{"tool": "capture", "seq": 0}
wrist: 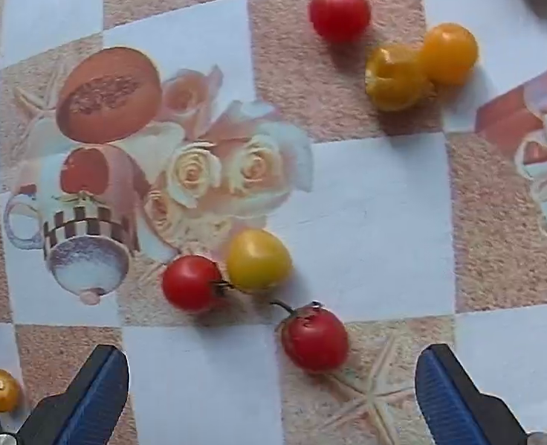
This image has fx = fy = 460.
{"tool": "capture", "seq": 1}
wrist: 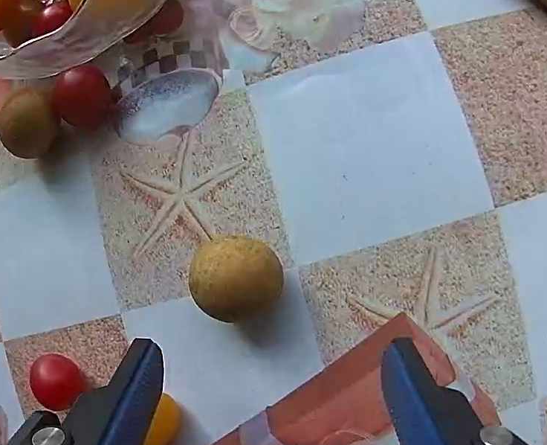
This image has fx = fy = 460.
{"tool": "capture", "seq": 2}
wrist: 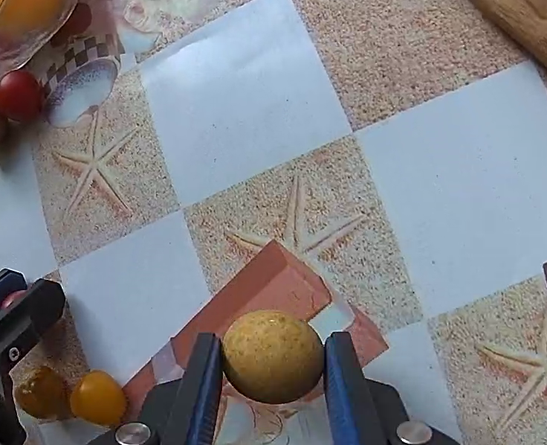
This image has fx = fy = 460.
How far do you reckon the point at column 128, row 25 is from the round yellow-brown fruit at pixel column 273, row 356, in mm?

150

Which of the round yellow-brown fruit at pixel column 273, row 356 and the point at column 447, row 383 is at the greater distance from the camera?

point at column 447, row 383

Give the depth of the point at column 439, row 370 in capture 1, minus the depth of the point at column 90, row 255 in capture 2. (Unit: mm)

-44

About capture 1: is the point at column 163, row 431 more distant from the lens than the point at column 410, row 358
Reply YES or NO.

YES.

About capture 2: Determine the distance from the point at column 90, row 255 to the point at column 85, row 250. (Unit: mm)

4

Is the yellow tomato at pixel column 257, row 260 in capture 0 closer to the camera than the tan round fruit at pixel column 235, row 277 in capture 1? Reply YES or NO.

NO.

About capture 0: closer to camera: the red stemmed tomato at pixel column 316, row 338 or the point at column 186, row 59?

red stemmed tomato at pixel column 316, row 338

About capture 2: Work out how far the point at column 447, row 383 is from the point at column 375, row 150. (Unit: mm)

79

